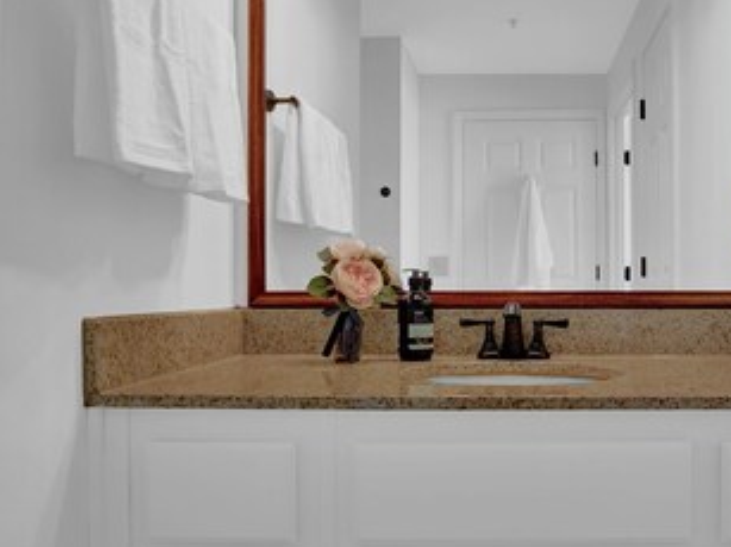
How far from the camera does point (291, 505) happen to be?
1.22 meters

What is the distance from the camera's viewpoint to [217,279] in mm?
1812

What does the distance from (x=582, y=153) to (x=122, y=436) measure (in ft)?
3.58

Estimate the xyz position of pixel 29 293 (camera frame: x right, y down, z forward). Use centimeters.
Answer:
(-42, 3, 113)

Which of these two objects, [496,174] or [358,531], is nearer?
[358,531]

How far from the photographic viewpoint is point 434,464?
119 centimetres

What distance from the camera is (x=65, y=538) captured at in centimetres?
123

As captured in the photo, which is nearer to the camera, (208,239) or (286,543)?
(286,543)

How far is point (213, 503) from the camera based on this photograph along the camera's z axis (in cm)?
124

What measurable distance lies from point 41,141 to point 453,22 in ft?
3.27

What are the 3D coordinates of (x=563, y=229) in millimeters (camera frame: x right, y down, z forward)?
(442, -98, 1791)

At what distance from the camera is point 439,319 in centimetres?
182

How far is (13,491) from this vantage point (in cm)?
110

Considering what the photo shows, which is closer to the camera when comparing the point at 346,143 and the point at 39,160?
the point at 39,160

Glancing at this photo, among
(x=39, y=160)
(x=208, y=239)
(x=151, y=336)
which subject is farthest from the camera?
(x=208, y=239)

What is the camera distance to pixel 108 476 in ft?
4.19

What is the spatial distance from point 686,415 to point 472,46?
101 cm

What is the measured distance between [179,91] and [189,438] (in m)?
0.52

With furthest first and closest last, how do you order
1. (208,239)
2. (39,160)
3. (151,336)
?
1. (208,239)
2. (151,336)
3. (39,160)

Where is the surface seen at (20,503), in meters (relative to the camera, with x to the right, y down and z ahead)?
(-0.43, 0.30, 1.12)

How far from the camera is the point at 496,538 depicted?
1.16 meters

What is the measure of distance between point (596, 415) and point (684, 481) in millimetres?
160

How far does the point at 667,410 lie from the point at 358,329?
28.3 inches
